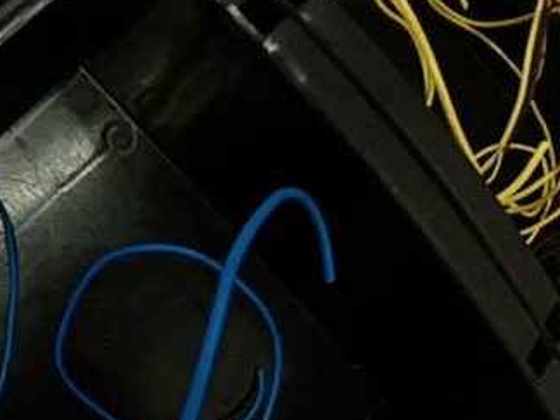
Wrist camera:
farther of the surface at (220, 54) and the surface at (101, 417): surface at (101, 417)
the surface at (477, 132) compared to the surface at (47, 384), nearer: surface at (47, 384)
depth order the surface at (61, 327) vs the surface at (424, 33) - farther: surface at (424, 33)
